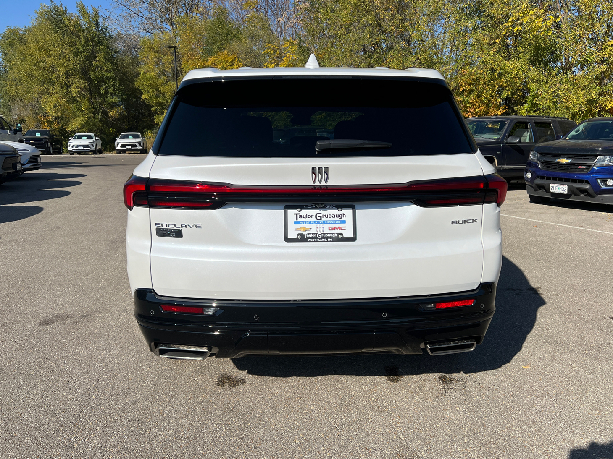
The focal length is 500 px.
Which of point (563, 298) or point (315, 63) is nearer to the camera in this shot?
point (315, 63)

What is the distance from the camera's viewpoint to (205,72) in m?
2.92

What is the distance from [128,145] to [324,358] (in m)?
40.9

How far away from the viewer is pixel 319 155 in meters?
2.59

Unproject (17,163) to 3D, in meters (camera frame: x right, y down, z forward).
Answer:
(-7.76, -1.77, 13.66)

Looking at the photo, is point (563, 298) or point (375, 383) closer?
point (375, 383)

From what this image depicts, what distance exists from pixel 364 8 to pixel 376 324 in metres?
25.7

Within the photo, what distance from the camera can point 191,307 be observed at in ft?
8.70

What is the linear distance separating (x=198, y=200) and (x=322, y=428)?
140cm

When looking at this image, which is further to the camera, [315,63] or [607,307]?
[607,307]

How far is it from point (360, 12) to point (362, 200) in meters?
25.6

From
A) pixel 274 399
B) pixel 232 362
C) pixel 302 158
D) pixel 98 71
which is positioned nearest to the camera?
pixel 302 158

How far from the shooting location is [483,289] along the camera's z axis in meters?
2.76

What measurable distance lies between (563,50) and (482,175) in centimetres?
1791

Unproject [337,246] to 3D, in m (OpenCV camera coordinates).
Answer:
(0.16, 0.09, 2.59)

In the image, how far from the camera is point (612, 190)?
9537mm

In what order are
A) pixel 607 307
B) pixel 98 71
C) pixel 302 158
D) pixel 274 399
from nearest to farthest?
pixel 302 158
pixel 274 399
pixel 607 307
pixel 98 71

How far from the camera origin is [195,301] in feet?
8.67

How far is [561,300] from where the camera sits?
15.6 feet

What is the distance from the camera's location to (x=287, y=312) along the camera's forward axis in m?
2.61

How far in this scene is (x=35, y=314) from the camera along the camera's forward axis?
14.9ft

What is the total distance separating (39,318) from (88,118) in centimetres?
5004

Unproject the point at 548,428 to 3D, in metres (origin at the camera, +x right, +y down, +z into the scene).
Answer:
(1.31, 1.08, 2.71)
